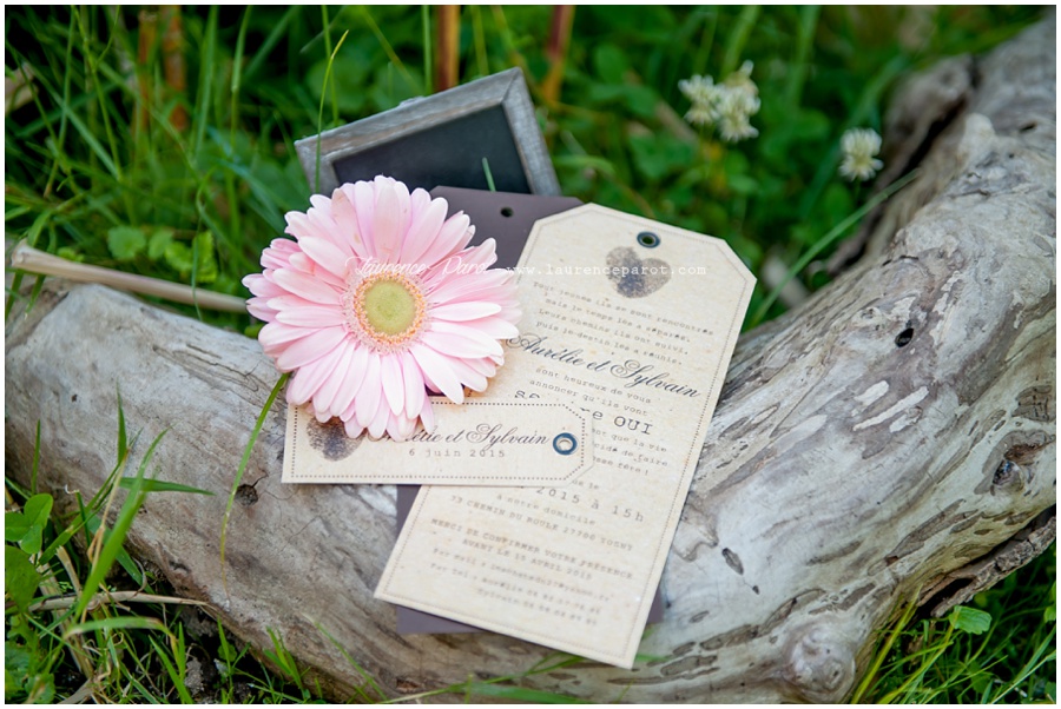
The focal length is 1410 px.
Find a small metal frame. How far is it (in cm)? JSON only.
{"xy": [441, 141], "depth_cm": 61.6}
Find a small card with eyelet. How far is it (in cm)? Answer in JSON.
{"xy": [641, 413], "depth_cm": 55.4}
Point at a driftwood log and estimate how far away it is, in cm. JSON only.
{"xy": [776, 485], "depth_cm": 54.0}
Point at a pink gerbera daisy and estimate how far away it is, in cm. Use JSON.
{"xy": [382, 306], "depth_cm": 54.9}
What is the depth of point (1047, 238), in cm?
59.3
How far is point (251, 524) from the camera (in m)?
0.547
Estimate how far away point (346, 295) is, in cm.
54.7
